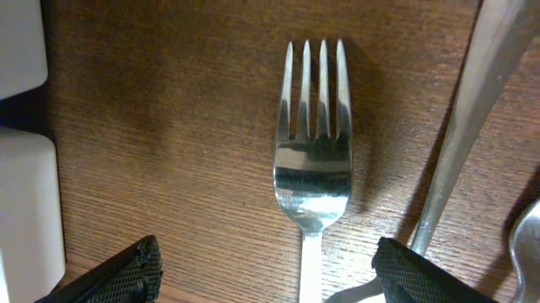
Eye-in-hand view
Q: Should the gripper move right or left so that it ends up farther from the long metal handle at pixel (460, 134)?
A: left
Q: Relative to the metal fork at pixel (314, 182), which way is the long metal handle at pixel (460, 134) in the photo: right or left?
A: right
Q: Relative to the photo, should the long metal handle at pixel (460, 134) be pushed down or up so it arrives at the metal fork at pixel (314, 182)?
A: down
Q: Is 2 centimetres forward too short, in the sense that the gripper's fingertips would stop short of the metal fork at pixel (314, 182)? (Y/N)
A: N
